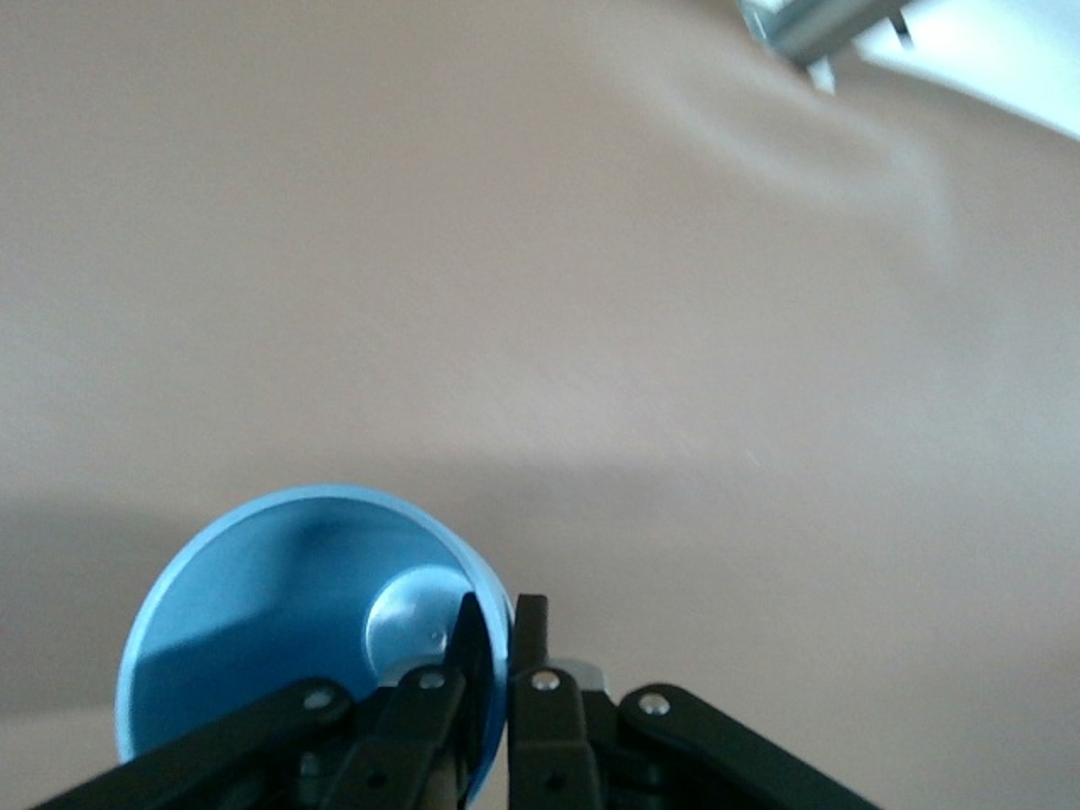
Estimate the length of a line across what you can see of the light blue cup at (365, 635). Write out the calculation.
Real size ≈ 7.5 cm
Edges: (138, 612), (506, 650)
Size in the image = √((506 - 138)² + (650 - 612)²) = 370 px
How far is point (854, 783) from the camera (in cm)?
43.0
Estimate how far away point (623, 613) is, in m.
0.356
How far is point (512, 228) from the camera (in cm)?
33.6
